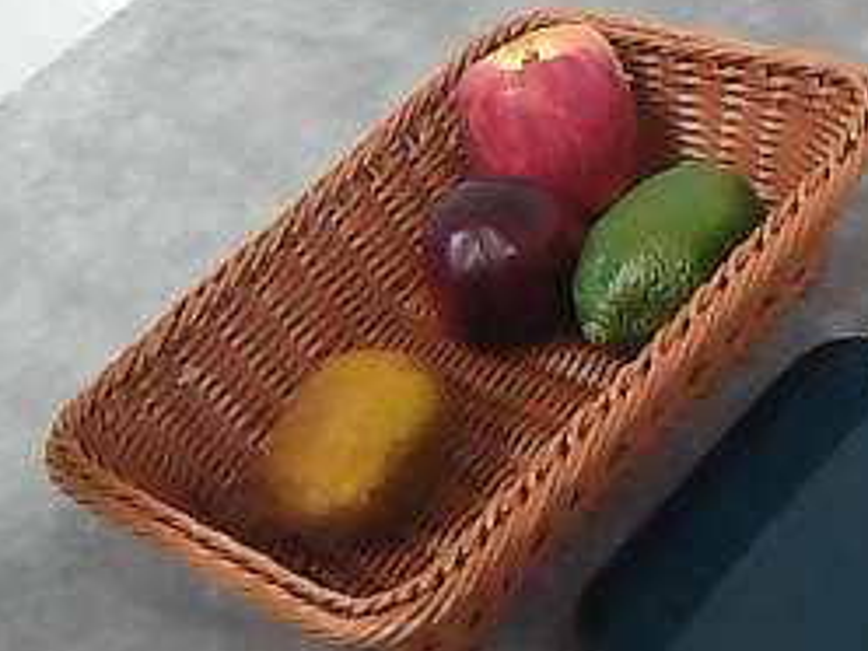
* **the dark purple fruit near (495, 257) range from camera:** 56.3 centimeters
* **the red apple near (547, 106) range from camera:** 59.3 centimeters
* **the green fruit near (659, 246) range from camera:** 54.4 centimeters
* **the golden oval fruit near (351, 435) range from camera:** 53.1 centimeters
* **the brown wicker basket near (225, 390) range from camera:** 59.9 centimeters
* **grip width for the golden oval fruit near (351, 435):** 6.5 centimeters
